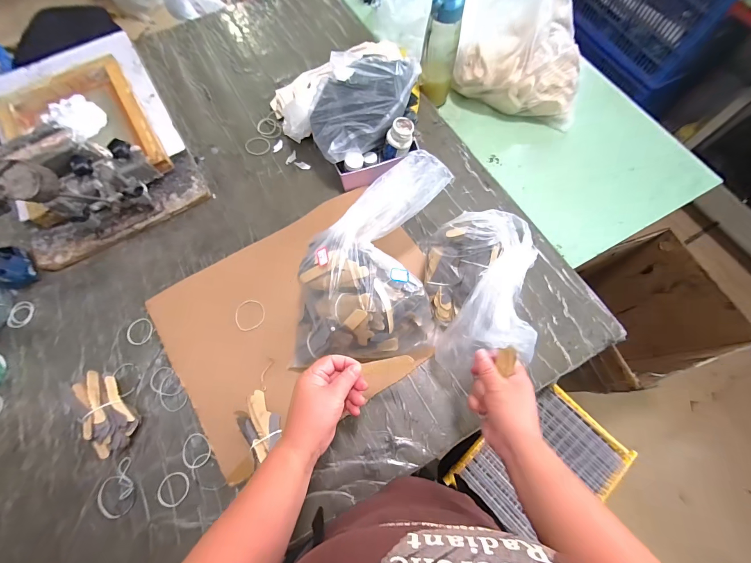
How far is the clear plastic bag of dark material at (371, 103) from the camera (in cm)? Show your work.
Edges: (313, 139), (419, 66)
True size: about 23.9 cm
Apparent size = sqrt((419 - 313)^2 + (139 - 66)^2) = 129 px
Focal length: about 320 px
Depth = focal length * true size / apparent size = 320 * 23.9 / 129 = 59.3 cm
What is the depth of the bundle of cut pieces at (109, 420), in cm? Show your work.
Edges: (86, 372), (127, 445)
True size: about 13.6 cm
Apparent size = sqrt((127 - 86)^2 + (445 - 372)^2) = 84 px
Depth = focal length * true size / apparent size = 320 * 13.6 / 84 = 51.8 cm
